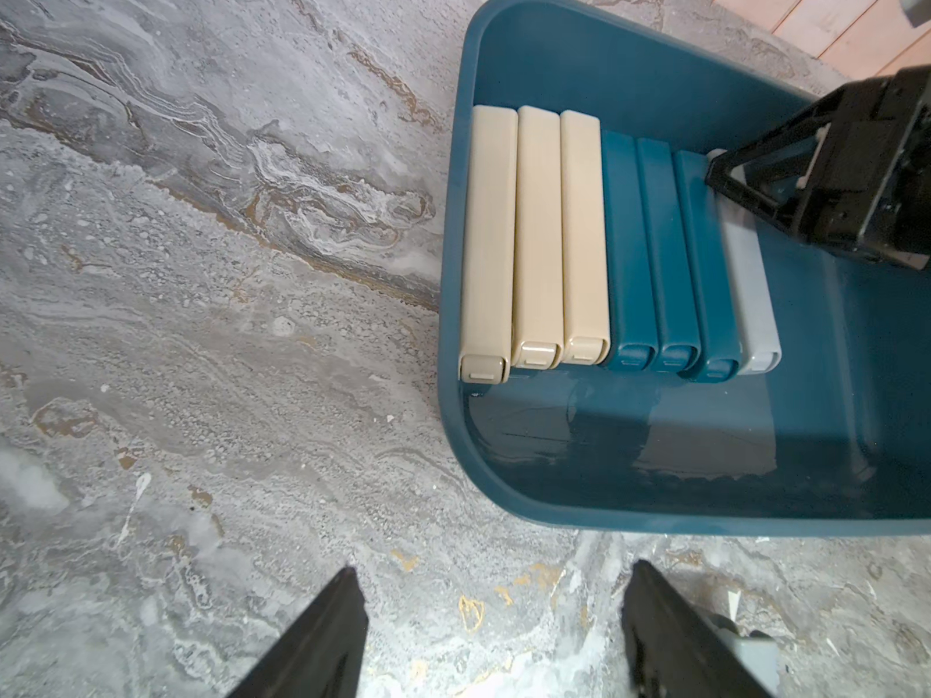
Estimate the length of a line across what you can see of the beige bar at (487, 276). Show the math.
Real size ≈ 14.0 cm
Edge pixels: (483, 383), (494, 107)
Apparent size = √((494 - 483)² + (383 - 107)²) = 276 px
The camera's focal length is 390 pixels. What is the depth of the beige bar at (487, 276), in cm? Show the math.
Distance from the camera = focal length · real size / apparent size = 390 · 14.0 / 276 = 19.8 cm
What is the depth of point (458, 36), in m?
0.269
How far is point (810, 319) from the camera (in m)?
0.299
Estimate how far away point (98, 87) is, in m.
0.198
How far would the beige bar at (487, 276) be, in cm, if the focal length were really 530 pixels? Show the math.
Distance from the camera = focal length · real size / apparent size = 530 · 14.0 / 276 = 26.9 cm
